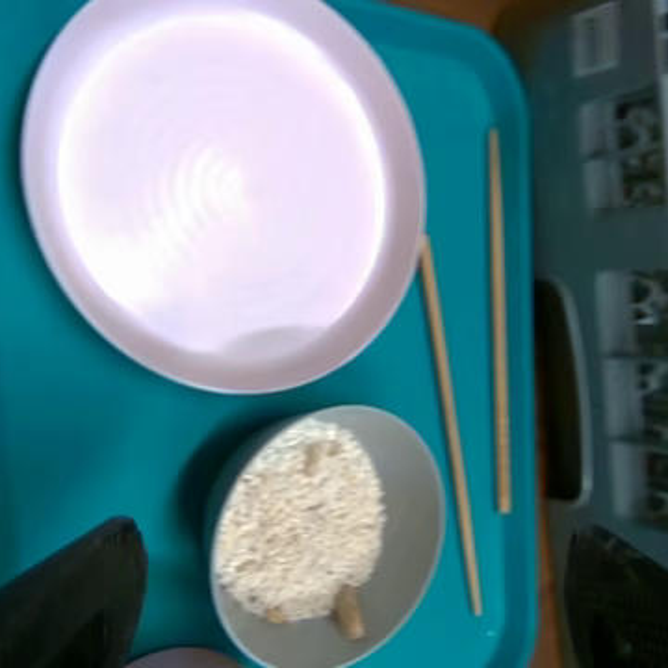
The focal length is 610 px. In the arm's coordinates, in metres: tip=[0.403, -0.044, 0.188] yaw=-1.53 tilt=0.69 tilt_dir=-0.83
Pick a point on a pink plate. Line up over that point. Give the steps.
Pink plate: pixel (221, 158)
Going straight down, the gripper lands at: (114, 399)
Offset right in the picture ≈ 0.044 m
Offset up in the picture ≈ 0.108 m
Picture right, in the arm's axes = (cos(yaw), sin(yaw)) = (cos(-1.53), sin(-1.53)) = (0.041, -0.999)
Picture up, in the arm's axes = (-sin(yaw), cos(yaw)) = (0.999, 0.041)
Move = offset right × picture right + offset up × picture up = 0.044 × (0.041, -0.999) + 0.108 × (0.999, 0.041) = (0.110, -0.040) m
Goal = tip + move = (0.403, -0.044) + (0.110, -0.040) = (0.513, -0.084) m
Distance to move = √(0.110² + (-0.040)²) = 0.117 m
Lined up to begin with (within 0.02 m)? 0.117 ≥ 0.02, so no
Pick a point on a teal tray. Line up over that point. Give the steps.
Teal tray: pixel (89, 442)
Going straight down, the gripper lands at: (114, 399)
Offset right in the picture ≈ -0.010 m
Offset up in the picture ≈ -0.018 m
Picture right, in the arm's axes = (cos(yaw), sin(yaw)) = (cos(-1.53), sin(-1.53)) = (0.041, -0.999)
Picture up, in the arm's axes = (-sin(yaw), cos(yaw)) = (0.999, 0.041)
Move = offset right × picture right + offset up × picture up = -0.010 × (0.041, -0.999) + (-0.018) × (0.999, 0.041) = (-0.018, 0.009) m
Goal = tip + move = (0.403, -0.044) + (-0.018, 0.009) = (0.385, -0.035) m
Distance to move = √((-0.018)² + 0.009²) = 0.02012 m
Lined up to begin with (within 0.02 m)? 0.02012 ≥ 0.02, so no
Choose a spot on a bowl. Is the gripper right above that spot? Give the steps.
Bowl: pixel (407, 563)
Going straight down, the gripper lands at: (114, 399)
Offset right in the picture ≈ 0.134 m
Offset up in the picture ≈ -0.088 m
Picture right, in the arm's axes = (cos(yaw), sin(yaw)) = (cos(-1.53), sin(-1.53)) = (0.041, -0.999)
Picture up, in the arm's axes = (-sin(yaw), cos(yaw)) = (0.999, 0.041)
Move = offset right × picture right + offset up × picture up = 0.134 × (0.041, -0.999) + (-0.088) × (0.999, 0.041) = (-0.082, -0.137) m
Goal = tip + move = (0.403, -0.044) + (-0.082, -0.137) = (0.321, -0.181) m
Distance to move = √((-0.082)² + (-0.137)²) = 0.160 m
Lined up (within 0.02 m)? 0.160 ≥ 0.02, so no
